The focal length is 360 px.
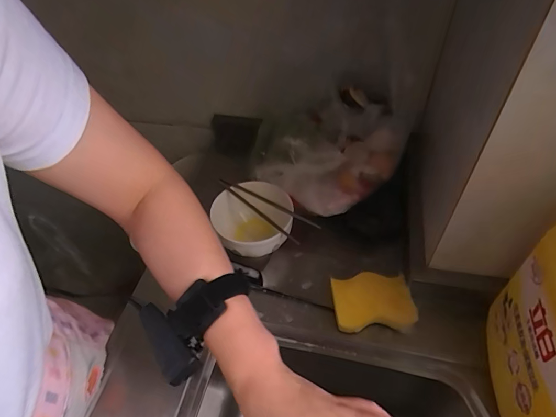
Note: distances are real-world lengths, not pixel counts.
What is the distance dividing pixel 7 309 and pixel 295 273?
38.4cm

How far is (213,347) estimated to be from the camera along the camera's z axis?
29.5cm

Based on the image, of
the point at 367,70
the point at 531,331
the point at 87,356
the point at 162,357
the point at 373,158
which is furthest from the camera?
the point at 367,70

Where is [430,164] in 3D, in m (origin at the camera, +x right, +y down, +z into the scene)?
(0.209, -0.061, 0.503)

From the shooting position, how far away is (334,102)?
1.948 feet

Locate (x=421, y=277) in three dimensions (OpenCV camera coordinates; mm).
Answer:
(195, 93, 497)

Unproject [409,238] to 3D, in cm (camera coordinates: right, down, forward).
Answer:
(20.6, 4.6, 57.5)

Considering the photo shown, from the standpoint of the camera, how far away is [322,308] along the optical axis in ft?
1.68

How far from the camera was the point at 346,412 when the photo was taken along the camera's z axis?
273 millimetres

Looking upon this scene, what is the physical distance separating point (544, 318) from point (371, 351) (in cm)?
21.1

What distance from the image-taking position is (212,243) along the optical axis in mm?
334

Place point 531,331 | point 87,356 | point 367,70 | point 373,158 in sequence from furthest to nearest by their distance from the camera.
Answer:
point 367,70
point 373,158
point 87,356
point 531,331

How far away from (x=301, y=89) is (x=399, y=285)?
0.63 metres

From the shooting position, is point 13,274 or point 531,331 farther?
point 531,331

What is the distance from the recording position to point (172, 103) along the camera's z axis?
0.84 meters

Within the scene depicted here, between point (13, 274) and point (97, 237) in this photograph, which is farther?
point (97, 237)

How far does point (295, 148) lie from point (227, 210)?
0.17m

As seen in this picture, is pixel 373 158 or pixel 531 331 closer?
pixel 531 331

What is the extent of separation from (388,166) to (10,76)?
1.531 ft

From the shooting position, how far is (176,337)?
1.033 ft

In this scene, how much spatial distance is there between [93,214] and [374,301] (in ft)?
3.42

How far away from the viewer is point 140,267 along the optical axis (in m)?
1.28

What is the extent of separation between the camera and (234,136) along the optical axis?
776 mm
